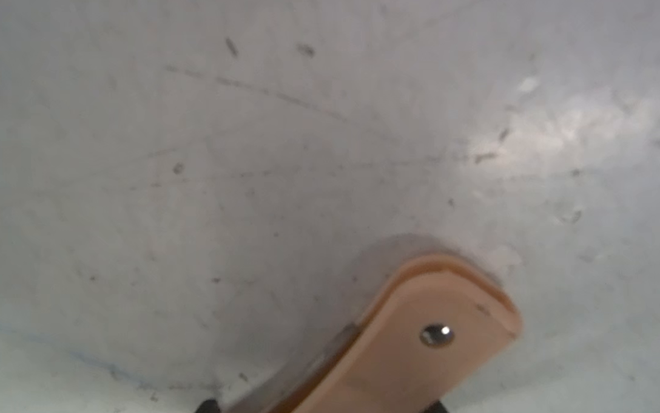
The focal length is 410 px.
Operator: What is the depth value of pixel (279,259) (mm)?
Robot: 73 millimetres.
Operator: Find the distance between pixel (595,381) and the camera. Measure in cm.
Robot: 9.1 centimetres.
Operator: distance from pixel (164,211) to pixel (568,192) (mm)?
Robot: 65 millimetres.
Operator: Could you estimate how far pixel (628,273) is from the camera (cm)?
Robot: 7.6 centimetres.
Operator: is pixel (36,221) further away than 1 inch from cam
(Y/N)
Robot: Y.
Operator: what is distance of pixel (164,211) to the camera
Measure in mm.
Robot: 67 millimetres.
